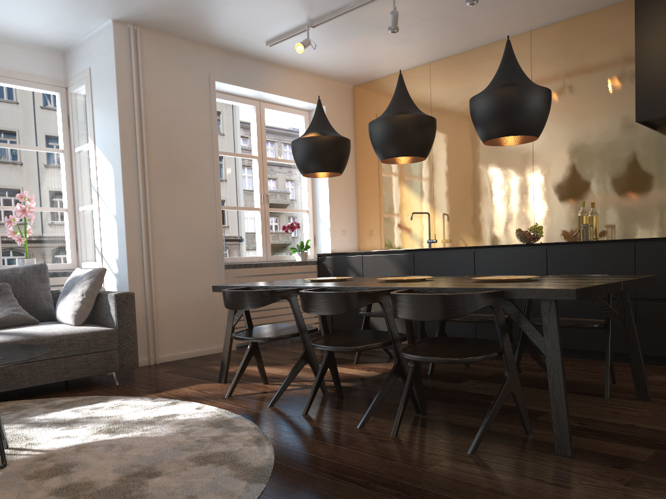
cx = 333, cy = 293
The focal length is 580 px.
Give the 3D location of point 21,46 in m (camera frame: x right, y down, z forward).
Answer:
(-2.69, -2.12, 4.95)

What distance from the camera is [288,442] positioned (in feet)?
8.66

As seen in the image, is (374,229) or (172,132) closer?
(172,132)

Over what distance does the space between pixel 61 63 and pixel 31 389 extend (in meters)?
3.01

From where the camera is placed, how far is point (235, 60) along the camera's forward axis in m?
5.41

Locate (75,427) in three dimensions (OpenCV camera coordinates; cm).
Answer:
(-133, 70, 297)

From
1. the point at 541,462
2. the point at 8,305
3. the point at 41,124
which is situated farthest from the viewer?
the point at 41,124

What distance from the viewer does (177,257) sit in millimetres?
5002

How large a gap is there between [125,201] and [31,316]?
1.16 metres

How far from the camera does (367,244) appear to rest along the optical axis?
661 centimetres

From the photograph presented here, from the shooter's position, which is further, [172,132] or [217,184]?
[217,184]

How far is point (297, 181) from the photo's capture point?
6180 centimetres

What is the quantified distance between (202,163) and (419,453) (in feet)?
12.0

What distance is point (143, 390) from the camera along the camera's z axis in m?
3.84

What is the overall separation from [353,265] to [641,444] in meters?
3.71

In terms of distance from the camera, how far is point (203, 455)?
2.50m

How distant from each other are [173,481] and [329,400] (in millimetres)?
1326

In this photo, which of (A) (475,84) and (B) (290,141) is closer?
(A) (475,84)

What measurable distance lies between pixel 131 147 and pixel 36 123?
51853 millimetres

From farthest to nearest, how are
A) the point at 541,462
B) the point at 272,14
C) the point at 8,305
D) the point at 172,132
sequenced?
1. the point at 172,132
2. the point at 272,14
3. the point at 8,305
4. the point at 541,462

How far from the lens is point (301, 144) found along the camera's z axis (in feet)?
12.5

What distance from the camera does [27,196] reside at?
190 inches

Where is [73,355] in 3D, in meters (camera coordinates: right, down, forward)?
(-1.73, 0.41, 3.82)
